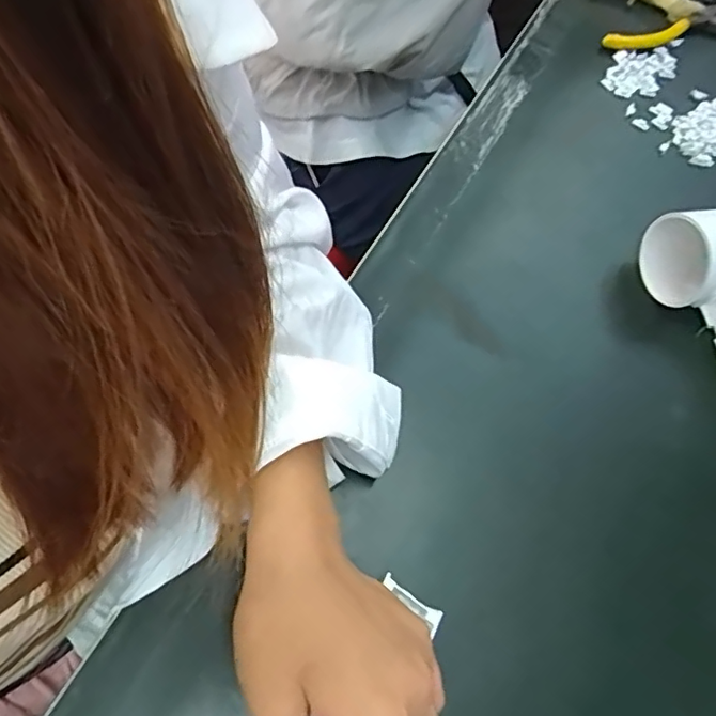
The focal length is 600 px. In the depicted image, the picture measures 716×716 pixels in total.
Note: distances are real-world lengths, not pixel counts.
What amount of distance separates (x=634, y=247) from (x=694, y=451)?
136 millimetres

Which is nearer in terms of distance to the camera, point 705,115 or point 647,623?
point 647,623

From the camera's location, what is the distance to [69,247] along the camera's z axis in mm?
122

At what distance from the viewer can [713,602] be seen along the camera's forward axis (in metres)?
0.347

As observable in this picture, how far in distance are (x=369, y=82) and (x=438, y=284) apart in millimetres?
376

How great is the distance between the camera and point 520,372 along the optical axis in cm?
39.0

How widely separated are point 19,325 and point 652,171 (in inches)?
18.43

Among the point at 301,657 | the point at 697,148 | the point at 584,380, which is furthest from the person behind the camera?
the point at 697,148

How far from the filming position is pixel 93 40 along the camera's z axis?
0.108 meters

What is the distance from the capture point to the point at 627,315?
0.412 metres

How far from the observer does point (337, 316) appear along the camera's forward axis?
31.7cm

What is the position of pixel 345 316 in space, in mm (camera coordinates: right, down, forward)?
(-7, -22, 319)

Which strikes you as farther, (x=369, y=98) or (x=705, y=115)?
(x=369, y=98)

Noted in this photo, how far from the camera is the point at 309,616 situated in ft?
0.756

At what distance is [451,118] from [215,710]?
68.0 cm

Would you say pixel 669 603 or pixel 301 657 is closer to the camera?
pixel 301 657

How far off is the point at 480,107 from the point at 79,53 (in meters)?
0.403

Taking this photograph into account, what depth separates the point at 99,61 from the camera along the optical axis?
11.1 centimetres

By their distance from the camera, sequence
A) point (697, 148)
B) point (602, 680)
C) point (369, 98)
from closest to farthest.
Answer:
point (602, 680)
point (697, 148)
point (369, 98)

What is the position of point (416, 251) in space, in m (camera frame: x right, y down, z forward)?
(0.037, -0.070, 0.396)

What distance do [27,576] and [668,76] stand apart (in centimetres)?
55.3

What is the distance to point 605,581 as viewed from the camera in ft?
1.187

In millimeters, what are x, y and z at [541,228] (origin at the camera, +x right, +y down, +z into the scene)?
(122, -89, 418)
